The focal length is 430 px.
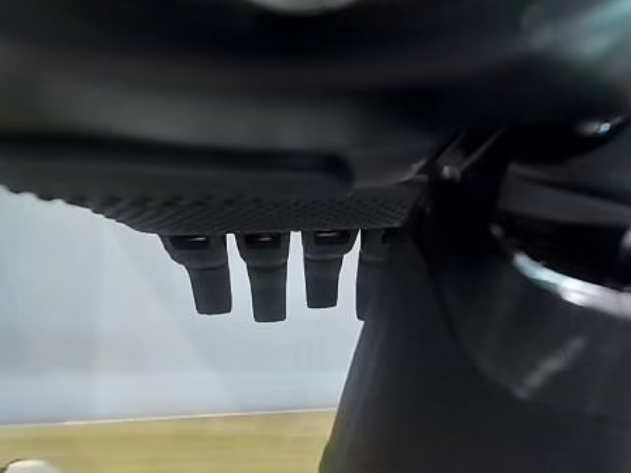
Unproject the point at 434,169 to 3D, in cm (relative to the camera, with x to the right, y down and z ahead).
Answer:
(1.9, -1.0, 6.8)

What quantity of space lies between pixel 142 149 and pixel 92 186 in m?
0.012

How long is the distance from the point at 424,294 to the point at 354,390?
0.025 m

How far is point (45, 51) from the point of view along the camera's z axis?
1.95 inches

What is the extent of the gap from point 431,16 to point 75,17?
0.039 m

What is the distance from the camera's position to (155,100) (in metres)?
0.054

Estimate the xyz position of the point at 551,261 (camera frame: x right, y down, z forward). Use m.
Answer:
(0.036, 0.004, 0.065)

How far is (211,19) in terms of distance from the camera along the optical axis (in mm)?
49

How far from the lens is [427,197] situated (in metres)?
0.068

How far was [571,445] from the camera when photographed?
5.8cm

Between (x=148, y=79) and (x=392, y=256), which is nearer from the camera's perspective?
(x=148, y=79)

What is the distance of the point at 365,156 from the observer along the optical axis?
0.061 meters

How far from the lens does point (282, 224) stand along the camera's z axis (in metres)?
0.088

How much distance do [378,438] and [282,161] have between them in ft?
0.162

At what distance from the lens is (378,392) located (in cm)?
7.3

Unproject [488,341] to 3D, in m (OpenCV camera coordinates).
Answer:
(0.025, 0.015, 0.061)

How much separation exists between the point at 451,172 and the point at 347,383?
44 mm

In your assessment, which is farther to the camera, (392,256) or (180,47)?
(392,256)

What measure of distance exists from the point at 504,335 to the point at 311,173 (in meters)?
0.036

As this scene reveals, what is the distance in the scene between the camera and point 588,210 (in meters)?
0.065

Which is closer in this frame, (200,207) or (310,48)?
(310,48)
